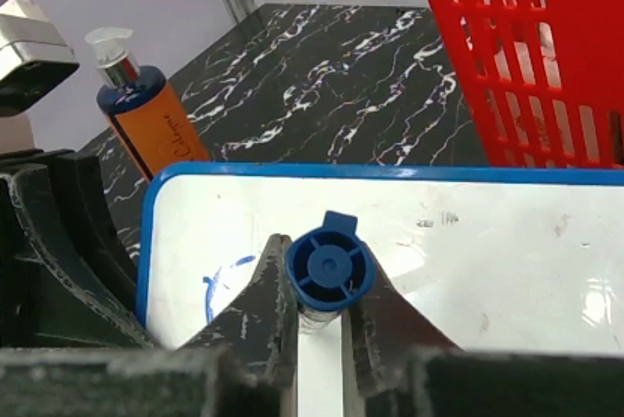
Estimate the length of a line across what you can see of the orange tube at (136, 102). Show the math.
Actual size: about 5.3 cm
Opposite edges: (108, 119), (169, 83)
Size in the image = sqrt((169 - 108)^2 + (119 - 83)^2) = 71 px
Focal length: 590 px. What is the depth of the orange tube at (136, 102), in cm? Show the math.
Depth = focal length * actual size / size in the image = 590 * 5.3 / 71 = 44.0 cm
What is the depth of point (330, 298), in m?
0.095
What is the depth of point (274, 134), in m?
0.592
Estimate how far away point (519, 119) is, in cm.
36.0
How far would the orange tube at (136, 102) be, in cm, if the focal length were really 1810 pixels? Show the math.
Depth = focal length * actual size / size in the image = 1810 * 5.3 / 71 = 135.1 cm
